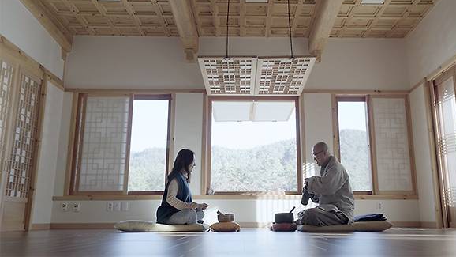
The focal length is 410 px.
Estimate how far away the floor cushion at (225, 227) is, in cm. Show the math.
Edges: (210, 227), (240, 226)
True size ≈ 33.2 cm
Size in the image = sqrt((240 - 210)^2 + (227 - 226)^2) = 30 px
Depth = focal length * true size / size in the image = 410 * 33.2 / 30 = 453.7 cm
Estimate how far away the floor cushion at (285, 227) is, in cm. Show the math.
Edges: (270, 227), (297, 227)
True size ≈ 29.1 cm
Size in the image = 297 - 270 = 27 px
Depth = focal length * true size / size in the image = 410 * 29.1 / 27 = 441.9 cm
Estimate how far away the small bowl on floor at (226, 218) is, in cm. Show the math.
Edges: (217, 218), (234, 217)
True size ≈ 20.1 cm
Size in the image = sqrt((234 - 217)^2 + (218 - 217)^2) = 17 px
Depth = focal length * true size / size in the image = 410 * 20.1 / 17 = 484.8 cm
